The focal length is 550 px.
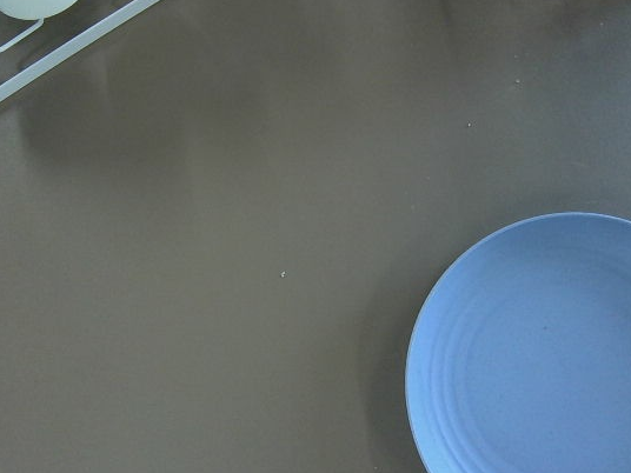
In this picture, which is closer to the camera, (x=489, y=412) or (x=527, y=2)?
(x=489, y=412)

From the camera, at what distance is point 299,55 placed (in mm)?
408

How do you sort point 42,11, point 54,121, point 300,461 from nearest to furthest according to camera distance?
1. point 42,11
2. point 300,461
3. point 54,121

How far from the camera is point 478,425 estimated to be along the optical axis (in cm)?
37.1

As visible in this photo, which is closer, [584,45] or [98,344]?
[98,344]

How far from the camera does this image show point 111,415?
37.3cm

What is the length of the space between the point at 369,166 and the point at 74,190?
0.215 meters

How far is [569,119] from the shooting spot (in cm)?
40.2

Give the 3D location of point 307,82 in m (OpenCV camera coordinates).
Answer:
(-0.006, -0.113, 0.406)

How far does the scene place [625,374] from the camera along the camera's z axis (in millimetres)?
374

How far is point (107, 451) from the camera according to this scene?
37.0 cm

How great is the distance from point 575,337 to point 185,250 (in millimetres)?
277

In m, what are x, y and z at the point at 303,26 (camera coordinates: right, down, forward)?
(-0.009, -0.157, 0.411)

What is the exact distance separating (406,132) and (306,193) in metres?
0.085

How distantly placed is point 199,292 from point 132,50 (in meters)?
0.189

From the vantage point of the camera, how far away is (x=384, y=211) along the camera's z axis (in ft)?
1.292

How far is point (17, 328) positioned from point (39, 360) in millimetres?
28

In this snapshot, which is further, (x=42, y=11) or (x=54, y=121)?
(x=54, y=121)

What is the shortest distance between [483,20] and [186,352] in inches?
12.77

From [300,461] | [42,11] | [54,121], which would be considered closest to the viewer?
[42,11]

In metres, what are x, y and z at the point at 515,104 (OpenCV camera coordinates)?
(0.145, -0.096, 0.404)

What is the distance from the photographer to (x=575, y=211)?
0.395m

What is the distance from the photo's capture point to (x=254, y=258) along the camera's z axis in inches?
15.31
